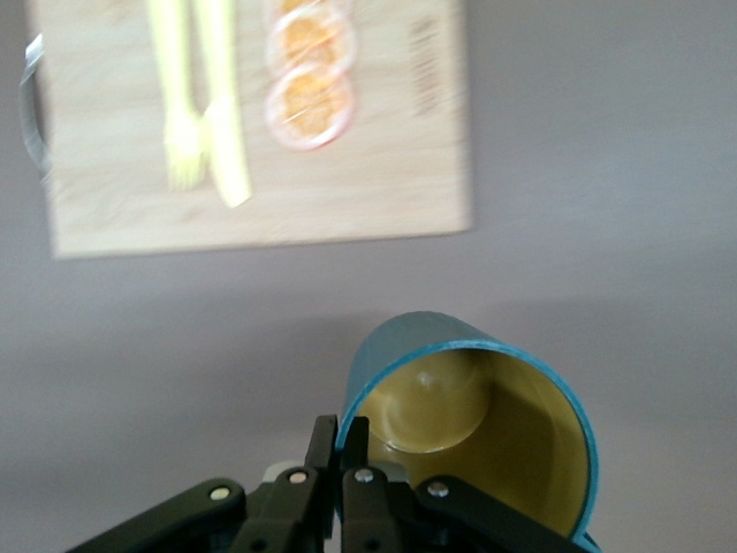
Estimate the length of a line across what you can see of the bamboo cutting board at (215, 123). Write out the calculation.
True span ~ 35.9 cm
Edges: (24, 130), (464, 114)
Span in the image = sqrt((464 - 24)**2 + (130 - 114)**2) = 440 px
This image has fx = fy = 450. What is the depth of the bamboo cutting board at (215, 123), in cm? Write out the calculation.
Distance from the camera = focal length * true span / span in the image = 450 * 35.9 / 440 = 36.7 cm
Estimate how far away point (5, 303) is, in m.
0.38
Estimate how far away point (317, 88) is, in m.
0.33
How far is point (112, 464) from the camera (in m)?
0.38
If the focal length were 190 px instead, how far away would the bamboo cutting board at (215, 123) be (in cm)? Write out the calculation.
Distance from the camera = focal length * true span / span in the image = 190 * 35.9 / 440 = 15.5 cm
